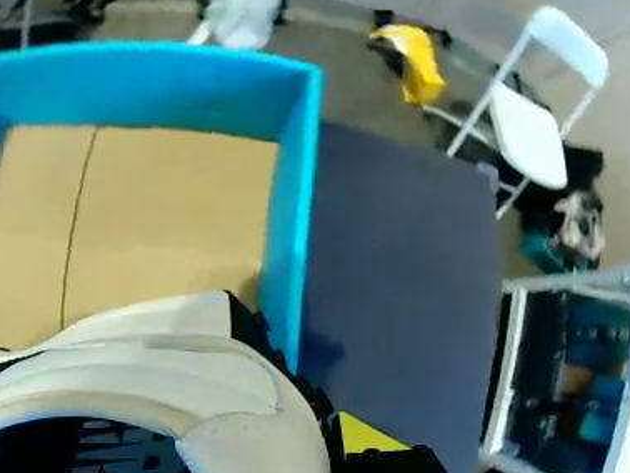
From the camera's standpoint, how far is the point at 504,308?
136.6cm

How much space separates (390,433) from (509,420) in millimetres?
1161

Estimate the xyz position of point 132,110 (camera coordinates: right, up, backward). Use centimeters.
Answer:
(-18.4, 13.5, -31.0)

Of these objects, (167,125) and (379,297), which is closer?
(167,125)

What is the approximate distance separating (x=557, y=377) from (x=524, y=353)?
21.0cm

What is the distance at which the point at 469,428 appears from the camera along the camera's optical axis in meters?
0.391

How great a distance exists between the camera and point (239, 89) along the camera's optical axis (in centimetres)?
28.6

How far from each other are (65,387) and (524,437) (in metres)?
1.471

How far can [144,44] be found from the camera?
0.224 meters

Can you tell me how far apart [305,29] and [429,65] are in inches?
22.03

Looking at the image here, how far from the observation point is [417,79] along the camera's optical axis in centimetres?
135.5

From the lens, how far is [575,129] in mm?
1602

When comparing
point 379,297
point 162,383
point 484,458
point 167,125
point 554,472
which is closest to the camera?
point 162,383

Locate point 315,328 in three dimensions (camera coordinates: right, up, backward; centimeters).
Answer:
(0.1, -9.8, -36.3)

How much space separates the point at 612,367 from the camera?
84.9cm

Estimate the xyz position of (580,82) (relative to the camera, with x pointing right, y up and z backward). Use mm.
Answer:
(1463, 934, -1412)

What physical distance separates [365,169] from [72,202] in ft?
1.104

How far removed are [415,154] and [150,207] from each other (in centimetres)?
32.8

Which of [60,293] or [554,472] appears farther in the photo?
[554,472]

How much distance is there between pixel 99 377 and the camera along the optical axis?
6.7 cm

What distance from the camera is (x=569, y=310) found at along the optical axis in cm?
103.9

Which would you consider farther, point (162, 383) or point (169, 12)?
point (169, 12)

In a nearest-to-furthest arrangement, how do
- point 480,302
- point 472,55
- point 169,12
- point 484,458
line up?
point 480,302, point 484,458, point 169,12, point 472,55
